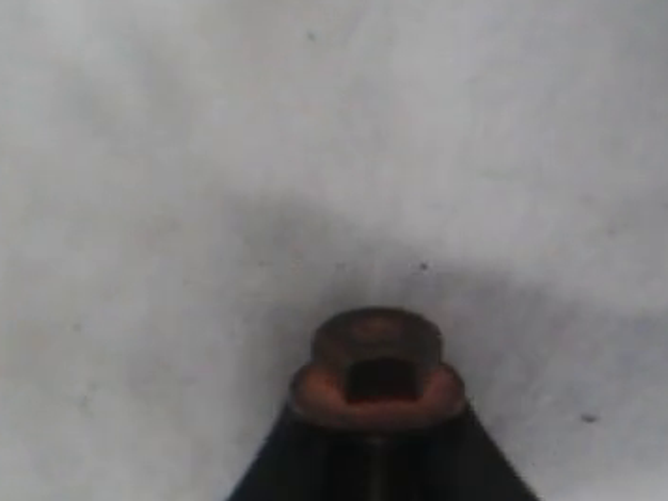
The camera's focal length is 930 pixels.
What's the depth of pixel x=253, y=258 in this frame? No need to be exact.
around 5 inches
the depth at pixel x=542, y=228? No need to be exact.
around 5 inches
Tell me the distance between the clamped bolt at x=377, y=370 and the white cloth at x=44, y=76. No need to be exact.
around 2 inches
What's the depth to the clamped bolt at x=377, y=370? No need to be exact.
around 4 inches
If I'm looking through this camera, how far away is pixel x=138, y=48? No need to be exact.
around 4 inches
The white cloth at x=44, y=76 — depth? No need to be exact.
around 4 inches
